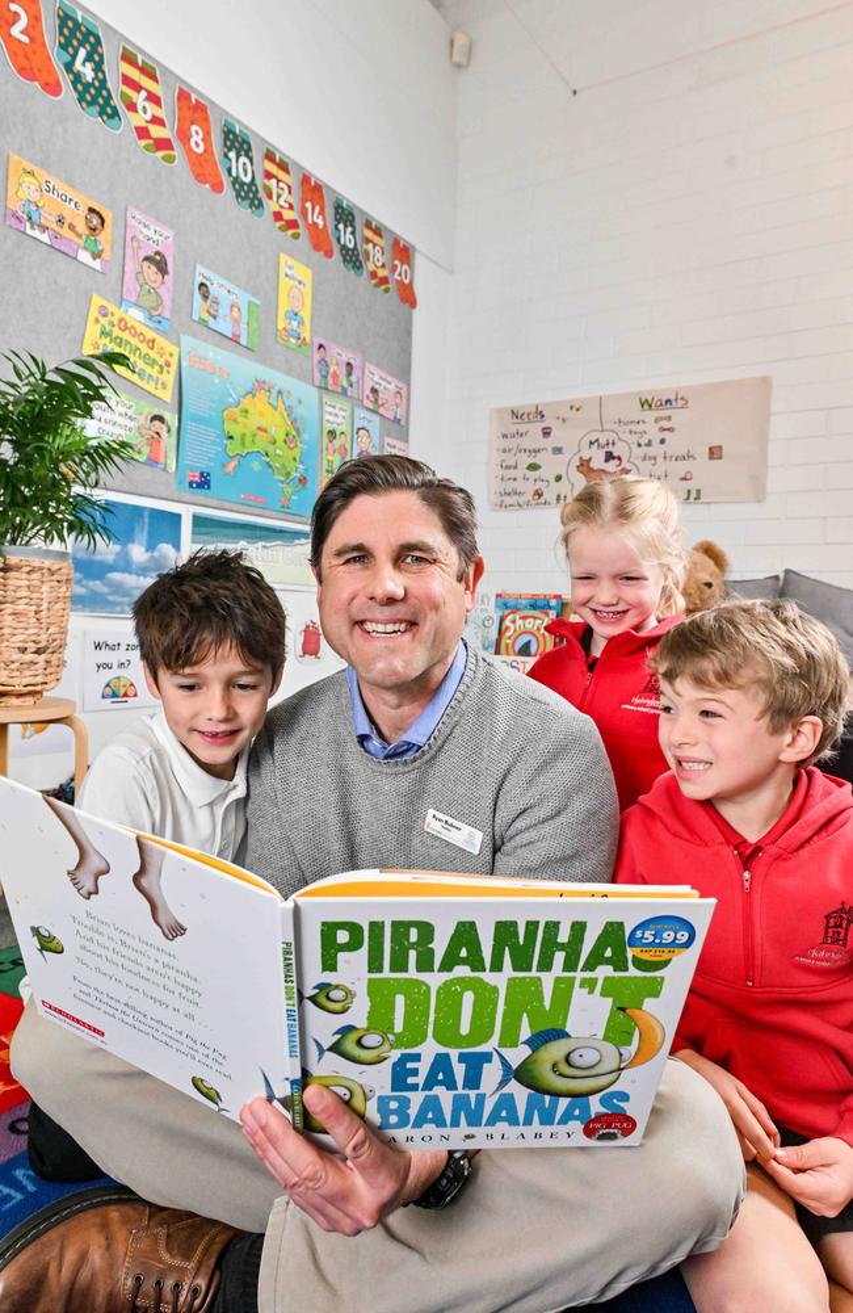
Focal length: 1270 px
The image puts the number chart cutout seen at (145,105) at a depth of 9 feet.
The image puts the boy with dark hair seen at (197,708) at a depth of 5 feet.
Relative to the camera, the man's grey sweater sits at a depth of 5 feet.
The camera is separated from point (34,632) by 6 feet.
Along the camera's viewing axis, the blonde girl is 6 feet out.
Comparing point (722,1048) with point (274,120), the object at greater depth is point (274,120).
